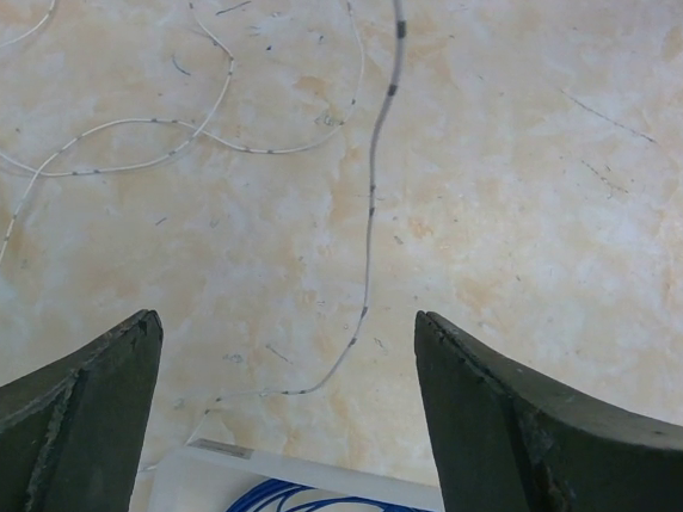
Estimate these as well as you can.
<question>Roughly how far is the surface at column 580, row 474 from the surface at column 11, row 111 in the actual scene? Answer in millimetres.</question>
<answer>around 355 mm</answer>
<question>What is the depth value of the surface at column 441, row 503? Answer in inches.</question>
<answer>around 10.4 in</answer>
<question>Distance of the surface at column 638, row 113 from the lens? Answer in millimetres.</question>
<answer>around 343 mm</answer>
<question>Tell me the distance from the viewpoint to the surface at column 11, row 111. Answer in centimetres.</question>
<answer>around 30.3 cm</answer>
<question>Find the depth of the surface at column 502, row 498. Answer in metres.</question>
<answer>around 0.090 m</answer>
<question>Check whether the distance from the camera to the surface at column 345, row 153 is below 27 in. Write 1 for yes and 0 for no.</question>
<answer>1</answer>
